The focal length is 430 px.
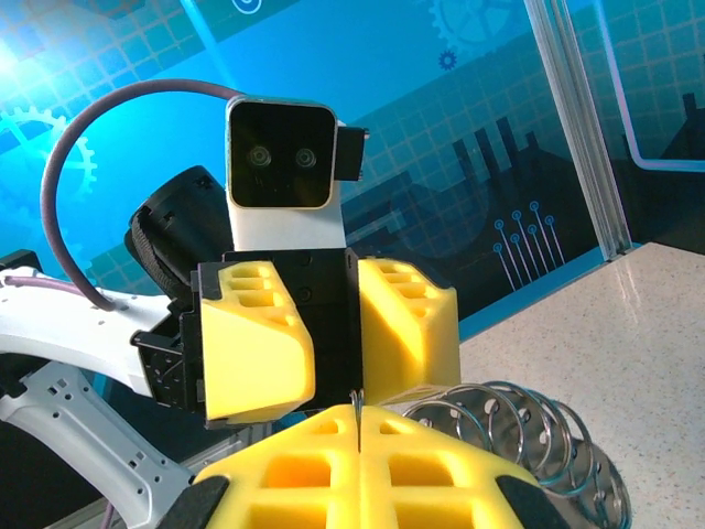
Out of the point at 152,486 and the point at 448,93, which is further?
the point at 448,93

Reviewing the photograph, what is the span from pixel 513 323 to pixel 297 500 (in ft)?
2.37

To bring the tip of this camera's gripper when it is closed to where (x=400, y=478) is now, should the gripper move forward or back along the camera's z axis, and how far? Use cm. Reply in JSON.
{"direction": "back", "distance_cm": 2.3}

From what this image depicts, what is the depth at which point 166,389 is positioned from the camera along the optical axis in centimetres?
28.6

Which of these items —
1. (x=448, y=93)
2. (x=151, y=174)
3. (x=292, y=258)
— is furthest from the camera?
(x=448, y=93)

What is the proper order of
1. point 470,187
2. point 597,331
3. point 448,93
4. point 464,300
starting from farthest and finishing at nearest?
1. point 464,300
2. point 470,187
3. point 448,93
4. point 597,331

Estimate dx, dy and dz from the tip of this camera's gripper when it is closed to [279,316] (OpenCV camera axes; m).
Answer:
(-0.021, -0.022, 0.022)

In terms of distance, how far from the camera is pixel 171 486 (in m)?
0.44

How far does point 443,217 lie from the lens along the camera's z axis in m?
0.77

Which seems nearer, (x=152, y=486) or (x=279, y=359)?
(x=279, y=359)

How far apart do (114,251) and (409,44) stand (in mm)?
578

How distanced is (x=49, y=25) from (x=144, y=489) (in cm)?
62.5

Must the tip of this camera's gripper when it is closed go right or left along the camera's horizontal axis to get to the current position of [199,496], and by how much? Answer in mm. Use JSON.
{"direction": "left", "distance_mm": 22}

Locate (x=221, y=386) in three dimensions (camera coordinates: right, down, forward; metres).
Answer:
(-0.035, 0.031, 0.113)

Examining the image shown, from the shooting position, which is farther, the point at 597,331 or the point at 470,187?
the point at 470,187

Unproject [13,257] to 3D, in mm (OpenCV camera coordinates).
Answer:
(-306, -10, 383)

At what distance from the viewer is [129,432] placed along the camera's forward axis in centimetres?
44.1

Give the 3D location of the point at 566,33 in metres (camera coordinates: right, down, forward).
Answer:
(0.345, -0.381, 0.691)

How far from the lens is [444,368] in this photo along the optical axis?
0.12 m

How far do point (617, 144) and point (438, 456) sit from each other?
0.81m

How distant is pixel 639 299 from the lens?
0.63m

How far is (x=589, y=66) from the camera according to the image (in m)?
0.69

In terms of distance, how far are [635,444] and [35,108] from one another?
0.88 metres

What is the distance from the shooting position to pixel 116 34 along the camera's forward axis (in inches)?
24.15

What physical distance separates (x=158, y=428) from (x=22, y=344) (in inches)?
19.98

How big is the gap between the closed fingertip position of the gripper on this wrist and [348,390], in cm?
9.2

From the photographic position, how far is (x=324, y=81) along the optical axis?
26.63 inches
